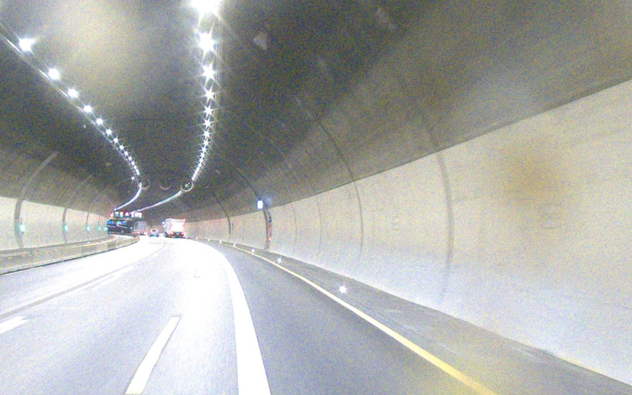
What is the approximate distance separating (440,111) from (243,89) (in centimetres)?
1797

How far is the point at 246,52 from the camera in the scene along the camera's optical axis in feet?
84.2

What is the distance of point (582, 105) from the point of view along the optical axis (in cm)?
986

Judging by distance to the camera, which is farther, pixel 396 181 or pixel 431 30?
pixel 396 181

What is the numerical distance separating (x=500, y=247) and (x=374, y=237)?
1106cm

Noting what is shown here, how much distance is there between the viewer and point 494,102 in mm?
12469

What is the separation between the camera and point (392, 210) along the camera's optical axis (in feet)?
71.2

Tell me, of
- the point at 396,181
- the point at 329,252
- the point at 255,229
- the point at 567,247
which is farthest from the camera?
the point at 255,229

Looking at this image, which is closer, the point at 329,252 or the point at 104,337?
the point at 104,337

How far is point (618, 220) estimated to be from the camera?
372 inches

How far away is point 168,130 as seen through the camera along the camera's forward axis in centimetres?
5684

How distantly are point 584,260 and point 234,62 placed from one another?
19.5 meters

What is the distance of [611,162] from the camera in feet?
31.1

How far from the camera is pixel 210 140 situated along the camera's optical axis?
52.7 m

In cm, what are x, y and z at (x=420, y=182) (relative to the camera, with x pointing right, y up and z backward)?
(230, 31, -1832)

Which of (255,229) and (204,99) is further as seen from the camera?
(255,229)

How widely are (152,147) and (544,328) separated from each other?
60.6m

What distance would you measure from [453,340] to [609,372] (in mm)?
2662

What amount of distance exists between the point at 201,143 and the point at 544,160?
49444mm

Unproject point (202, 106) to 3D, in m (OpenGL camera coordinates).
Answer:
(-5.85, 4.46, -41.92)

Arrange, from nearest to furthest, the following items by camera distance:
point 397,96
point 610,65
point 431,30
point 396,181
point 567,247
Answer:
point 610,65 < point 567,247 < point 431,30 < point 397,96 < point 396,181

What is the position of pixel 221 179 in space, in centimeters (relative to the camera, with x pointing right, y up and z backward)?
(-922, 166, -7952)

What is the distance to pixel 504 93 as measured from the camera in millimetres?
12008
